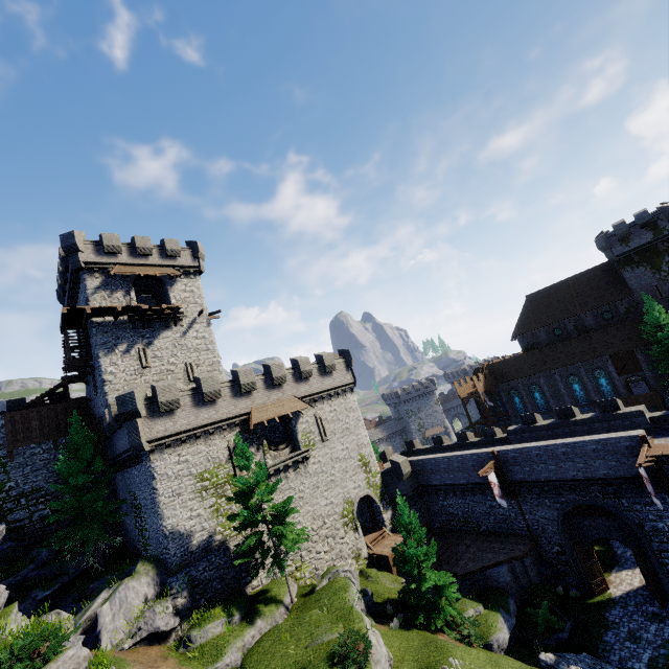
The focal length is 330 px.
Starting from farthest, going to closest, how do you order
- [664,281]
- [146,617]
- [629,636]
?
[664,281]
[629,636]
[146,617]

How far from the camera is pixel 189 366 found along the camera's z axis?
30.6m

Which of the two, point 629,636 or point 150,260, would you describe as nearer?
point 629,636

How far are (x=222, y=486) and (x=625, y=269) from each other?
2047 inches

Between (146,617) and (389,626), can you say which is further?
(389,626)

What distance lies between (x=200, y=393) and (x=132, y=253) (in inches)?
620

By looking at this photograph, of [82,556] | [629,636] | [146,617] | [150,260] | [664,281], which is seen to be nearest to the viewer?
[146,617]

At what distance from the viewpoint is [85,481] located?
24.8 meters

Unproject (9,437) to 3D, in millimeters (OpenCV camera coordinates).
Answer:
(-26562, 8426, 27375)

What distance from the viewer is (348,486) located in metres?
30.4

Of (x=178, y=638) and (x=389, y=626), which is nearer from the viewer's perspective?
(x=178, y=638)

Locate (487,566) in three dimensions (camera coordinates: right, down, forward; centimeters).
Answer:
(1150, 1738, 2511)

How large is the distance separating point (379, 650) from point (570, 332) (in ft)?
152

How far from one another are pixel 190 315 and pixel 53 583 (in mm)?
21784

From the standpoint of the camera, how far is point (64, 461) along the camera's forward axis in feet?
81.4

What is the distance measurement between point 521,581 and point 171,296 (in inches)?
1467

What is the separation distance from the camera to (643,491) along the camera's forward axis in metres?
21.7

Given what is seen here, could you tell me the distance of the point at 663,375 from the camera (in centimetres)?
3853

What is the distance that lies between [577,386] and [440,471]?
26.4 metres

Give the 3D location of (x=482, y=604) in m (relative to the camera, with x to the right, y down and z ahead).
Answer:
(9.80, 17.91, 22.17)

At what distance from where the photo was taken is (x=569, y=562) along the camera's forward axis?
25375mm

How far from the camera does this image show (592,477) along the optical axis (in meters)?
23.3

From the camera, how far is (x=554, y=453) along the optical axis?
24906 millimetres
